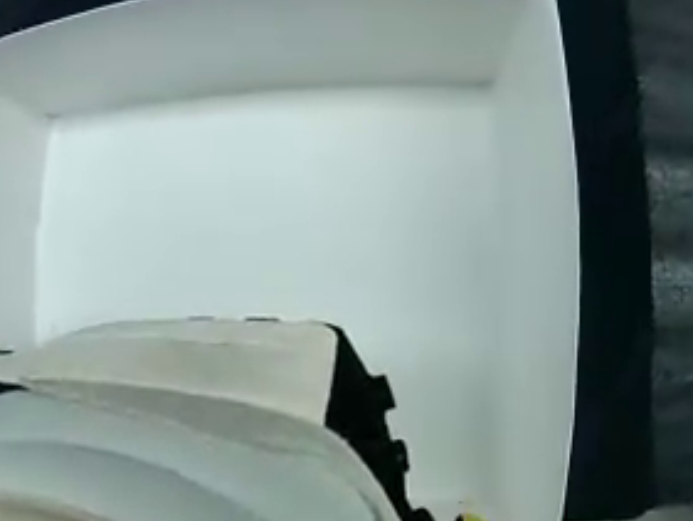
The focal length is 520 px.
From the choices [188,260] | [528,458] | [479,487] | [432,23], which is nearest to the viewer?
[528,458]

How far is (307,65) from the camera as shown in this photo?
333mm

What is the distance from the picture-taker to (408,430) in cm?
34.1

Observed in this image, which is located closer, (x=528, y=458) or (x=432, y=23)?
(x=528, y=458)

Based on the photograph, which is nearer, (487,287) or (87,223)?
(487,287)

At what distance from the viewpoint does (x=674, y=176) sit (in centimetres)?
34.0

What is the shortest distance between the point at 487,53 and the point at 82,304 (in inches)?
13.47

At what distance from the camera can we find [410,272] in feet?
1.14

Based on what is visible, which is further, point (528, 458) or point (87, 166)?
point (87, 166)

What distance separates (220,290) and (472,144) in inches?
7.99

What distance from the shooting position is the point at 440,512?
33.2 cm

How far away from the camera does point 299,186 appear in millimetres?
362

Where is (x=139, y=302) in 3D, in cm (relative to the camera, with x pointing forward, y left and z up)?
(36.8, 15.5, -2.8)

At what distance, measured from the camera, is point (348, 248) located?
355 mm

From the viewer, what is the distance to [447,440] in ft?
1.11

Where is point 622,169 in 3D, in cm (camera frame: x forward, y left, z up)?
(34.3, -20.1, 7.2)

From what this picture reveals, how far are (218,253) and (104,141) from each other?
0.14 m

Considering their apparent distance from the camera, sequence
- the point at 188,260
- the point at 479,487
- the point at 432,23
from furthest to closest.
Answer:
the point at 188,260 → the point at 479,487 → the point at 432,23

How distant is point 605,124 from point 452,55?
5.24 inches

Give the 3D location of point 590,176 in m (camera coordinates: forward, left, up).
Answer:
(0.345, -0.174, 0.064)

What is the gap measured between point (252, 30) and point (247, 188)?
11.8cm

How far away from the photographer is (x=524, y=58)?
259mm

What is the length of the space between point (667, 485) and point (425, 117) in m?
0.34
